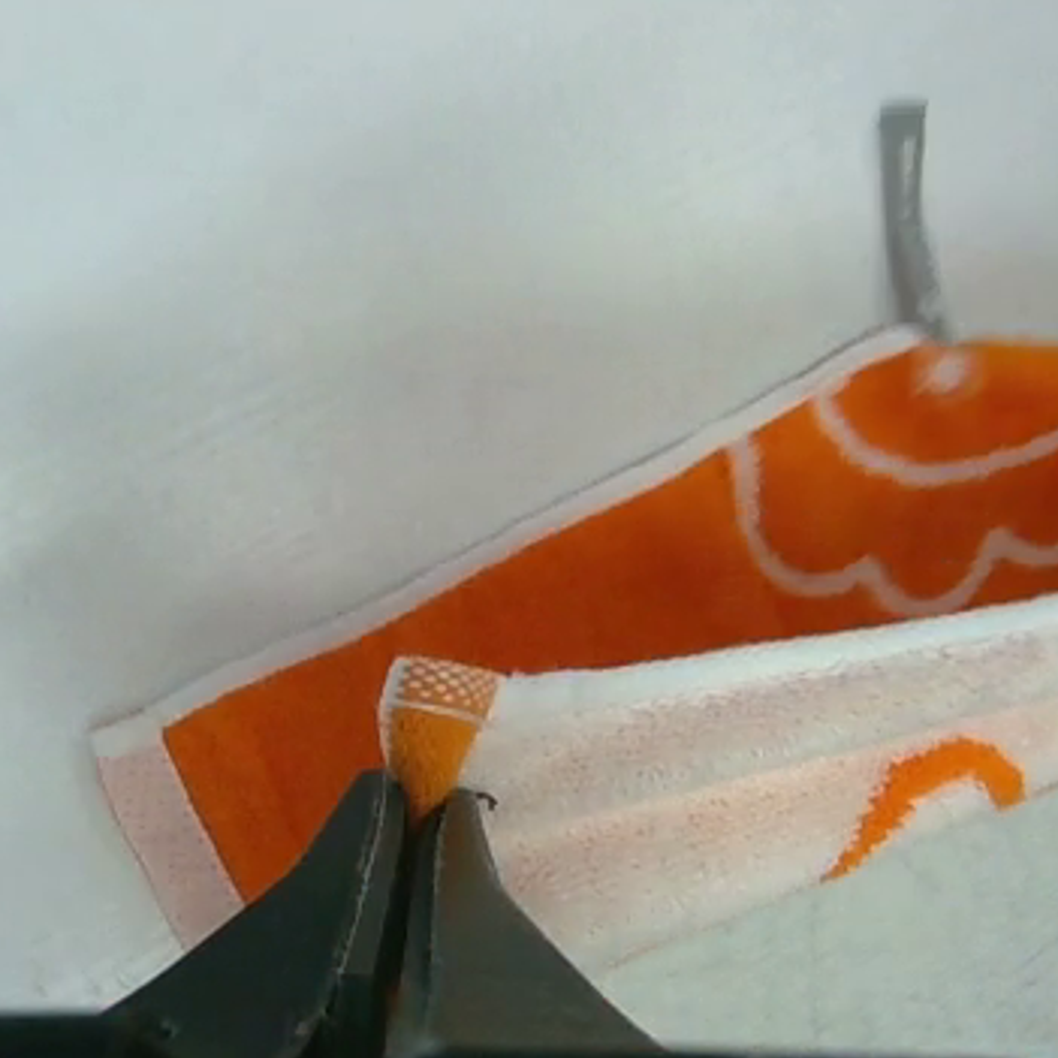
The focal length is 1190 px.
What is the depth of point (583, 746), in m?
0.15
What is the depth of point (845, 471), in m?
0.30
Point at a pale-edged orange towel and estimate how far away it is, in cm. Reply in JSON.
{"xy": [761, 571], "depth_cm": 30.0}
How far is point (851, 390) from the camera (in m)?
0.30
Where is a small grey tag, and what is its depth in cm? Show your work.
Location: (902, 191)
Edges: (895, 100), (920, 334)
Apparent size = √((920 − 895)² + (334 − 100)²) = 235 px
True size ≈ 5.7 cm
Distance from the camera = focal length × true size / apparent size = 1190 × 5.7 / 235 = 28.9 cm
